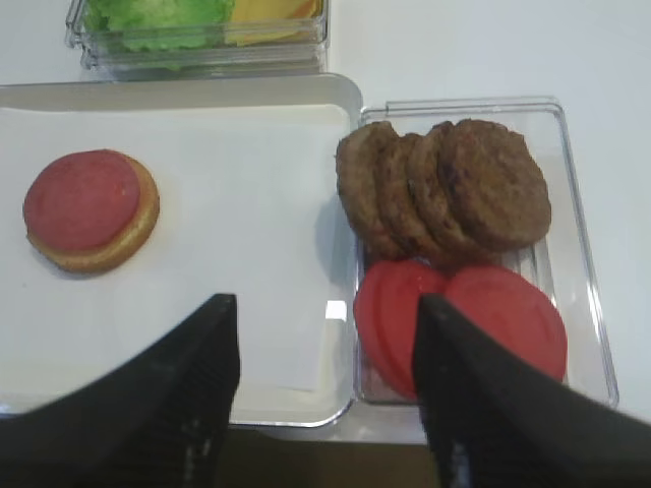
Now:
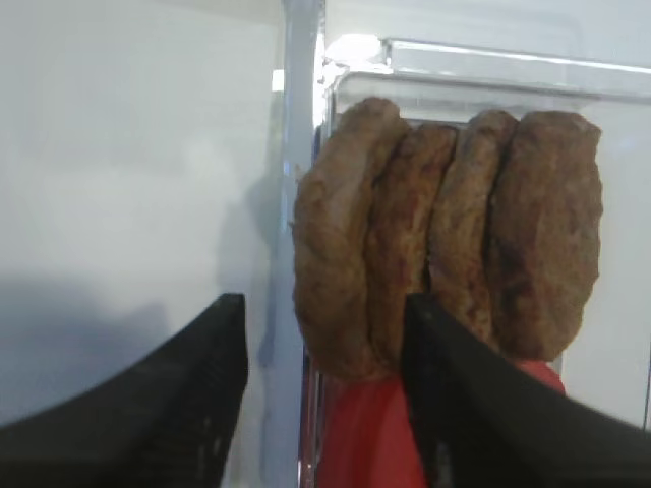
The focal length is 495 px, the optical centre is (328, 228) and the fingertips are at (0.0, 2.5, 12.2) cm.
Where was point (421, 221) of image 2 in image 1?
[400, 158]
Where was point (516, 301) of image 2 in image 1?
[455, 188]
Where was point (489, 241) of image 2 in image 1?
[438, 165]
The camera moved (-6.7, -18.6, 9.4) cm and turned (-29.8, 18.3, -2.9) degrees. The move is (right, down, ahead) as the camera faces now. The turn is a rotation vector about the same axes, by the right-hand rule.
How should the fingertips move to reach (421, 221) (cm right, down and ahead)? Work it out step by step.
In image 1: (400, 158)
Lens distortion: small
Without the rotation = (400, 158) rotated by (29.8, -18.3, 2.9) degrees = (247, -159)
Shift in y = -159 − 221 = -380 px
Pixels from centre = -159 − 228 = -387 px
Depth = (focal length × move down − pixels from centre × move ahead) ÷ shift = (495 × (-18.6) − (-387) × 9.4) ÷ (-380) = (-9207 − (-3637.8)) ÷ (-380) = -5569.2 ÷ (-380) = 14.7 cm
Right of the camera = (x − centre x) × depth ÷ focal length = (421 − 328) × 14.7 ÷ 495 = 2.8 cm
Down from the camera = (y − centre y) × depth ÷ focal length = (221 − 228) × 14.7 ÷ 495 = -0.2 cm
From the fingertips = (right, down, depth) − fingertips = (2.8, -0.2, 14.7) − (0.0, 2.5, 12.2) = (2.8, -2.7, 2.5) cm
Between the fingers? no
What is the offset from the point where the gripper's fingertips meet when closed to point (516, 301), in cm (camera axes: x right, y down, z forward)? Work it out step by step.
In image 1: (455, 188)
Lens distortion: small
Without the rotation = (455, 188) rotated by (29.8, -18.3, 2.9) degrees = (309, -102)
Shift in y = -102 − 301 = -403 px
Pixels from centre = -102 − 228 = -330 px
Depth = (focal length × move down − pixels from centre × move ahead) ÷ shift = (495 × (-18.6) − (-330) × 9.4) ÷ (-403) = (-9207 − (-3102)) ÷ (-403) = -6105 ÷ (-403) = 15.1 cm
Right of the camera = (x − centre x) × depth ÷ focal length = (516 − 328) × 15.1 ÷ 495 = 5.7 cm
Down from the camera = (y − centre y) × depth ÷ focal length = (301 − 228) × 15.1 ÷ 495 = 2.2 cm
From the fingertips = (right, down, depth) − fingertips = (5.7, 2.2, 15.1) − (0.0, 2.5, 12.2) = (5.7, -0.3, 2.9) cm
Between the fingers? no
